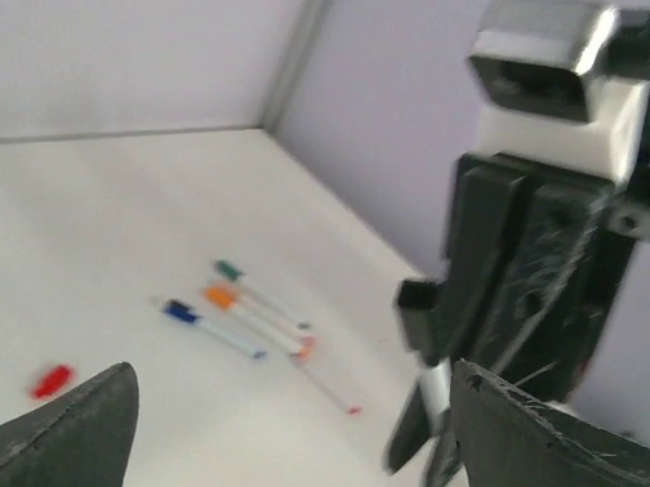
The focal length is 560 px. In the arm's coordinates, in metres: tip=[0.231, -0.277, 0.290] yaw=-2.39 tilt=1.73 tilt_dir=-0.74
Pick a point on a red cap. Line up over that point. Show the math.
Red cap: at (53, 380)
Where the gripper would land: below the picture
Gap right in the picture ≈ -0.091 m
Gap up in the picture ≈ 0.190 m
Picture right, in the arm's axes = (cos(yaw), sin(yaw)) = (cos(-2.39), sin(-2.39)) = (-0.731, -0.683)
Picture up, in the arm's axes = (-sin(yaw), cos(yaw)) = (0.683, -0.731)
Move = gap right × picture right + gap up × picture up = -0.091 × (-0.731, -0.683) + 0.190 × (0.683, -0.731) = (0.196, -0.077) m
New position = tip + move = (0.231, -0.277) + (0.196, -0.077) = (0.427, -0.354) m
Distance to move = √(0.196² + (-0.077)²) = 0.211 m
Lined up before the move (within 0.02 m)? 0.211 ≥ 0.02, so no
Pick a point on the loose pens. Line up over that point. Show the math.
Loose pens: at (246, 316)
Where the gripper would land: below the picture
Gap right in the picture ≈ 0.057 m
Gap up in the picture ≈ 0.330 m
Picture right, in the arm's axes = (cos(yaw), sin(yaw)) = (cos(-2.39), sin(-2.39)) = (-0.731, -0.683)
Picture up, in the arm's axes = (-sin(yaw), cos(yaw)) = (0.683, -0.731)
Move = gap right × picture right + gap up × picture up = 0.057 × (-0.731, -0.683) + 0.330 × (0.683, -0.731) = (0.184, -0.280) m
New position = tip + move = (0.231, -0.277) + (0.184, -0.280) = (0.415, -0.557) m
Distance to move = √(0.184² + (-0.280)²) = 0.335 m
Lined up before the move (within 0.02 m)? 0.335 ≥ 0.02, so no
